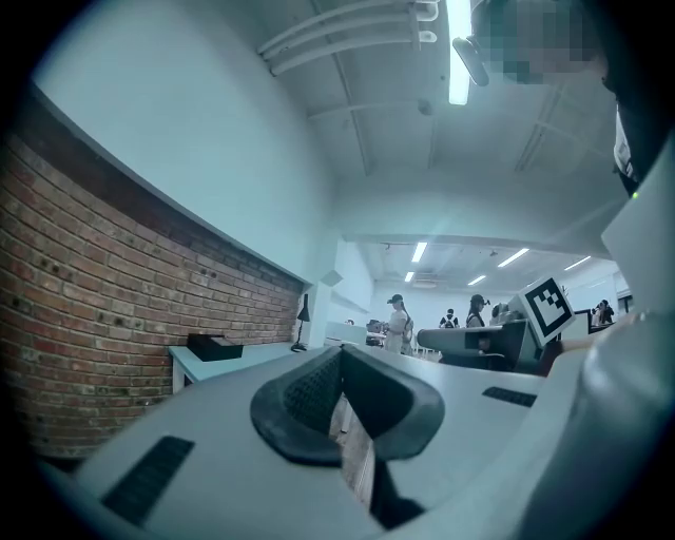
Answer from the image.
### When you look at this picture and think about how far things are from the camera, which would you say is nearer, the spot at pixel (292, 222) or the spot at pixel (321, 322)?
The spot at pixel (292, 222).

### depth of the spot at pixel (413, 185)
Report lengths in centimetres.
192 cm.

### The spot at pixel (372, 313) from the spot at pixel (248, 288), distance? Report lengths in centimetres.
528 cm.

